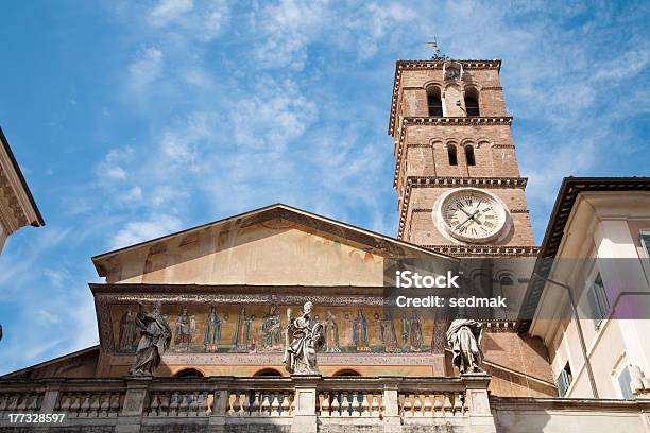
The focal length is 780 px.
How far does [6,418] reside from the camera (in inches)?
547

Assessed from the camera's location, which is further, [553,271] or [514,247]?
[514,247]

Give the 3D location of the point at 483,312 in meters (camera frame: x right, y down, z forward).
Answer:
(5.77, 3.49, 28.19)

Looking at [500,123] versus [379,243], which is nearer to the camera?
[379,243]

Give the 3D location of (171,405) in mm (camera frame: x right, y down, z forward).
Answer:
(-2751, 3399, 13914)

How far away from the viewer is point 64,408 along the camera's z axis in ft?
45.8

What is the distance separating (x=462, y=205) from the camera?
1297 inches

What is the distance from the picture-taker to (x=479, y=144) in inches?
1405

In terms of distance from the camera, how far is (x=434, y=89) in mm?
39094

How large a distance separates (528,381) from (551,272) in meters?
5.34

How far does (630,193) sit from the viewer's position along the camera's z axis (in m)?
17.6

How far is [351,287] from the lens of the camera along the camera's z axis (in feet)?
67.0

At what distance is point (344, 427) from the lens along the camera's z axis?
13.6m

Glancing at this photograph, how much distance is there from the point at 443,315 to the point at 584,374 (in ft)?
12.2

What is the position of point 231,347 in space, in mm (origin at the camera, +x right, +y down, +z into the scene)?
(-2362, 3296, 19500)

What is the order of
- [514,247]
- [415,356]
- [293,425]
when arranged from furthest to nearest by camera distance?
[514,247] → [415,356] → [293,425]

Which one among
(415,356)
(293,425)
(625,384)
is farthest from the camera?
(415,356)

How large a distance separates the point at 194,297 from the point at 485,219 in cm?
1584

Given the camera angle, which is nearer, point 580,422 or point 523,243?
point 580,422

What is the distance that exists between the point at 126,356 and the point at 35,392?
17.2 ft

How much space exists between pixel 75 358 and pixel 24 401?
5812 millimetres

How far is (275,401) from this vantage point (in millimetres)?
13945

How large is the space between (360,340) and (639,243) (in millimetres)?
7066
